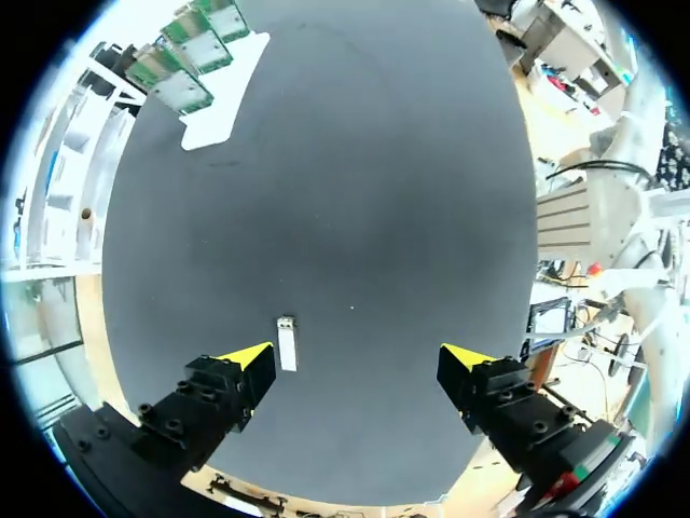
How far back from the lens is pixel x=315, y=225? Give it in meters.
0.203
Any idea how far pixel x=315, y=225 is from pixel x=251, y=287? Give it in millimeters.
87
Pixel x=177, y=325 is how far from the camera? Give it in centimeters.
20.7
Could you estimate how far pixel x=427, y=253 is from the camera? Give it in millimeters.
199
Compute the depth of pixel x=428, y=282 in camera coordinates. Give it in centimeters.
19.8
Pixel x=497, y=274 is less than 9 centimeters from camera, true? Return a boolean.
false
